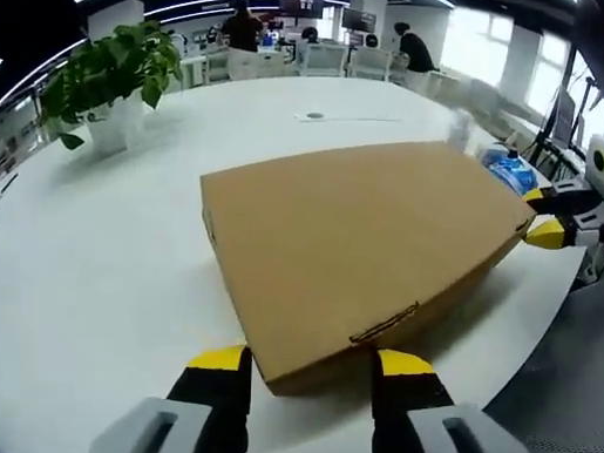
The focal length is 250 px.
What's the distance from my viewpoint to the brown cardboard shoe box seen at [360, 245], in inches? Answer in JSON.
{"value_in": 5.1}
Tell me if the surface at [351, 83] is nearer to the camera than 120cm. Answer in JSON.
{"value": true}
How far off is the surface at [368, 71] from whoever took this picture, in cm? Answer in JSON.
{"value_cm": 267.7}
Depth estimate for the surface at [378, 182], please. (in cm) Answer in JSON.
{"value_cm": 17.3}
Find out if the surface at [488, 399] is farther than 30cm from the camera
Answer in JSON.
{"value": false}
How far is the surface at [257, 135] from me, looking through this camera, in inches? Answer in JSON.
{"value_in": 17.9}
